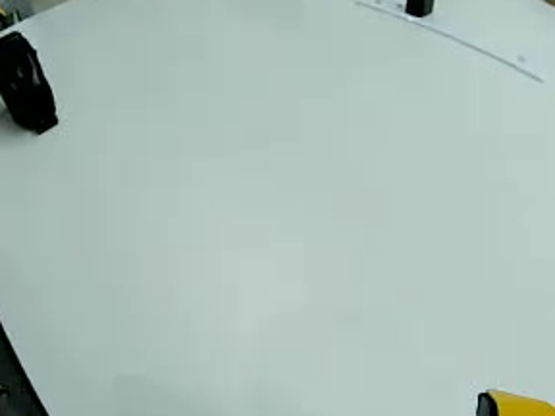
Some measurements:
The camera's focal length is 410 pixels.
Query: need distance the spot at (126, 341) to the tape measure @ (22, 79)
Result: 270 millimeters
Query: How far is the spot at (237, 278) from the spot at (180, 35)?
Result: 354 millimeters
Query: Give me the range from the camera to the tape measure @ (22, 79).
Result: 313 millimeters
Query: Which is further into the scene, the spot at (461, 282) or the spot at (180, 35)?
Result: the spot at (180, 35)
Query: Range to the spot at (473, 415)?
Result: 180 millimeters
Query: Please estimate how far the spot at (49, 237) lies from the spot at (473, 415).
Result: 286 millimeters
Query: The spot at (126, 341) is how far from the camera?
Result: 205 millimeters
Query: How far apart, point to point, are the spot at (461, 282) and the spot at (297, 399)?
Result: 125 millimeters
